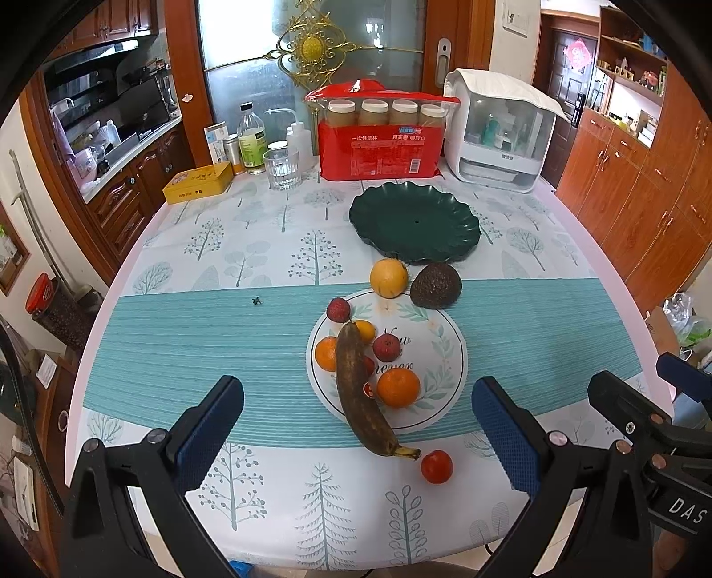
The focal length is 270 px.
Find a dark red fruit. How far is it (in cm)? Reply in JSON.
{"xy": [386, 348], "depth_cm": 31.1}
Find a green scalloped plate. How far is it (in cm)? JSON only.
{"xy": [414, 223], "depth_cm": 48.4}
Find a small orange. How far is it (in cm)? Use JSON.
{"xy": [399, 386], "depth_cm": 27.6}
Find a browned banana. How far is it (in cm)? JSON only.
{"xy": [364, 416], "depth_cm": 25.5}
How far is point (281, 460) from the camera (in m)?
0.253
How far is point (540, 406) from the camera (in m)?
0.279
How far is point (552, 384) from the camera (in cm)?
29.5
